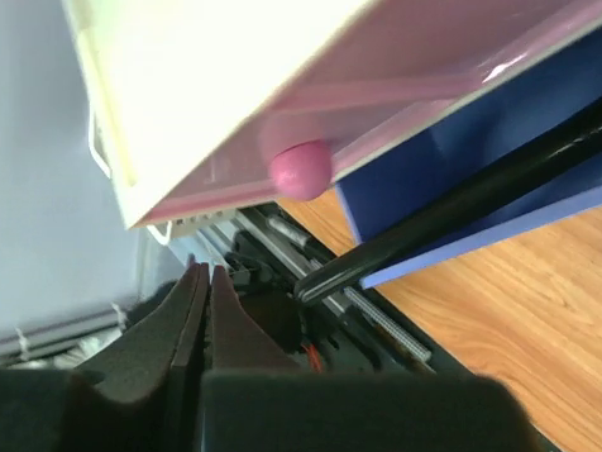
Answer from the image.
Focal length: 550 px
What's the z-distance of the spot at pixel [75, 110] from the camera? Answer in cm. No need to be exact. Spell it out. Answer: Fifty-nine centimetres
What's the z-distance of the spot at pixel [199, 334] from the camera? Answer in cm. No need to be exact. Spell it out. Answer: Nine centimetres
What's the z-distance of the spot at pixel [306, 36] from the camera? Answer in cm. No need to be exact. Spell it out. Answer: Nine centimetres
What's the z-distance of the spot at pixel [270, 275] from the camera? Answer in cm. No need to be exact. Spell it out. Answer: Fifty-one centimetres
